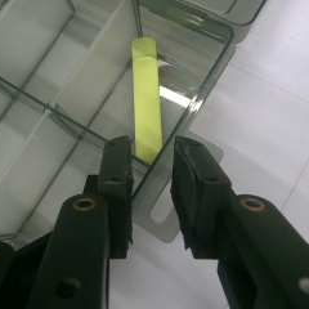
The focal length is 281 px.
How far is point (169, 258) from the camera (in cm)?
13.4
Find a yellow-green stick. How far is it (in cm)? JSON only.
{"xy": [146, 97], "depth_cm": 14.0}
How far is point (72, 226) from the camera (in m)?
0.063
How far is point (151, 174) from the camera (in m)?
0.087
